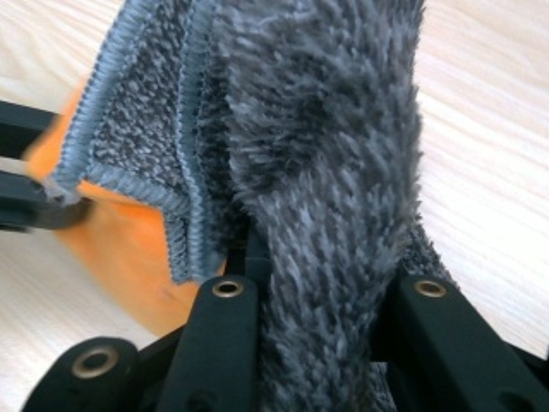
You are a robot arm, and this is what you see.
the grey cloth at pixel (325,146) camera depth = 7.0cm
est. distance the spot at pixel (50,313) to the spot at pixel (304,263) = 16.7cm
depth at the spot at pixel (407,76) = 6.6cm
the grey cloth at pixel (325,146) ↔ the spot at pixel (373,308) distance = 3.2cm
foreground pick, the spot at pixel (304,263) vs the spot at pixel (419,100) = The spot at pixel (304,263)
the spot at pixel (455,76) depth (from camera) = 22.9cm
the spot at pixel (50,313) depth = 18.3cm
